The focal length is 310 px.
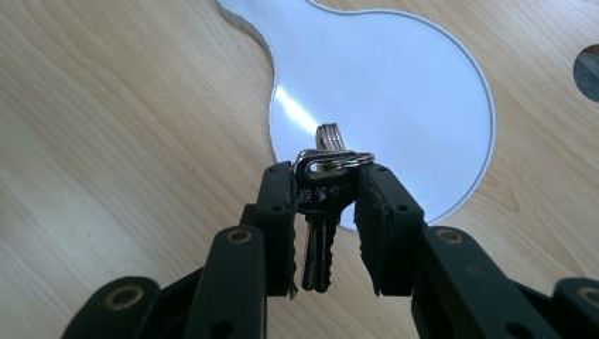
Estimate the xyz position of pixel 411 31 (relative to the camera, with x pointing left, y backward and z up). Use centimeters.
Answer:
(-8.7, -23.5, 10.6)

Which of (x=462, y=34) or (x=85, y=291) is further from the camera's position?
(x=462, y=34)

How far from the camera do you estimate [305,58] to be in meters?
0.230

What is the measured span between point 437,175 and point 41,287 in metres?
0.302

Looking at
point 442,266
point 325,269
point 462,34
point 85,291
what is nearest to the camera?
point 442,266

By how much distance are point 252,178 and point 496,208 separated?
191 millimetres

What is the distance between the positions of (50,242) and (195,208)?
4.30 inches

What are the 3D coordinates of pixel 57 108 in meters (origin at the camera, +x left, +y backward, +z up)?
(0.184, -0.232, 0.047)

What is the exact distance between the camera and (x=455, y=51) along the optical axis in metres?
0.235

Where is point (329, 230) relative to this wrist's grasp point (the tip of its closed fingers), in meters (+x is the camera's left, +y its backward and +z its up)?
(-0.003, -0.008, -0.018)

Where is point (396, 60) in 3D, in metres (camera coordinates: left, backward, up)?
(-0.074, -0.234, 0.083)

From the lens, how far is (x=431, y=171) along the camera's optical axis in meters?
0.228

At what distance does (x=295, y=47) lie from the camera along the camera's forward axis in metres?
0.230

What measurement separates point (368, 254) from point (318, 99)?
0.159 meters

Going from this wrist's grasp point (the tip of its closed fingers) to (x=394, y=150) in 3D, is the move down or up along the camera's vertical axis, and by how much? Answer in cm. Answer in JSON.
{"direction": "up", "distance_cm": 2.0}

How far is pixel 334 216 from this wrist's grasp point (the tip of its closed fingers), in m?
0.014

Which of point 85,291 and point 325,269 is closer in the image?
point 325,269

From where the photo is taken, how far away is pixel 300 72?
0.751 ft

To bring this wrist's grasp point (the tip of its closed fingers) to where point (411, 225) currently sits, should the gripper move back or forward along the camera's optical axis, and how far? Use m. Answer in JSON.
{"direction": "back", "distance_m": 0.038}

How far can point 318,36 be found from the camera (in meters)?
0.232

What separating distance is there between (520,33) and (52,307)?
0.417m

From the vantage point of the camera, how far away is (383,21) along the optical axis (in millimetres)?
235

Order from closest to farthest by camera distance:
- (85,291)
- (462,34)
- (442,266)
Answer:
(442,266)
(85,291)
(462,34)

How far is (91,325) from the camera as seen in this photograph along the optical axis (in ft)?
0.161

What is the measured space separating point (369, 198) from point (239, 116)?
168 millimetres

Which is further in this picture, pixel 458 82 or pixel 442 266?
pixel 458 82

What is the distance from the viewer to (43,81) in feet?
0.765
